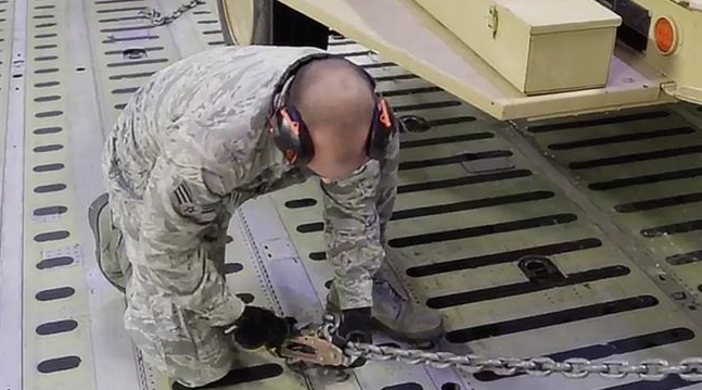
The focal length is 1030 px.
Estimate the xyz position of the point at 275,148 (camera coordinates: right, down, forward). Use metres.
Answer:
(-0.14, -0.09, 1.91)

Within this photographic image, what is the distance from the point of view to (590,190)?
3.01 meters

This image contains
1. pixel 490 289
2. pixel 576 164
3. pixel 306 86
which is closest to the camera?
pixel 306 86

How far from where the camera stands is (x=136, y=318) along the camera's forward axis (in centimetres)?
218

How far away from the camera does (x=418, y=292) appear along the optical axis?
8.39 ft

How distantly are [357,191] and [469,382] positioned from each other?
1.69ft

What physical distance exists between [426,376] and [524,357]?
228 mm

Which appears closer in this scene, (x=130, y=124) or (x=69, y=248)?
(x=130, y=124)

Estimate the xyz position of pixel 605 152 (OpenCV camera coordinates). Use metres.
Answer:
(0.80, -0.13, 3.23)

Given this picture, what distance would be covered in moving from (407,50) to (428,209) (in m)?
0.71

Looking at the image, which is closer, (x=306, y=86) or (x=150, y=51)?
(x=306, y=86)

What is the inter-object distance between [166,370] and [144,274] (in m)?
0.24

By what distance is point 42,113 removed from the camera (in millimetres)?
3454

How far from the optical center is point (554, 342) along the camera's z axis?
2.37 meters

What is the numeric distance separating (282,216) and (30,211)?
27.6 inches

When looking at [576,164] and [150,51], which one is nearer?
[576,164]

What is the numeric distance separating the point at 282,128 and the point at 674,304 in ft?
4.10

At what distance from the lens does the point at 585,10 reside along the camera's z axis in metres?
2.06

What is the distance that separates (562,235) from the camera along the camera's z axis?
2786mm

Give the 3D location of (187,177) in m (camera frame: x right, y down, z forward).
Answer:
(-0.30, -0.03, 1.89)

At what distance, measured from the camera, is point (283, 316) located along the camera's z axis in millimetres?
2448

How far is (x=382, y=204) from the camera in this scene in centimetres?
233

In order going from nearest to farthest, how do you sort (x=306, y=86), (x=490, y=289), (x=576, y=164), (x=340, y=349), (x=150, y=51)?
1. (x=306, y=86)
2. (x=340, y=349)
3. (x=490, y=289)
4. (x=576, y=164)
5. (x=150, y=51)
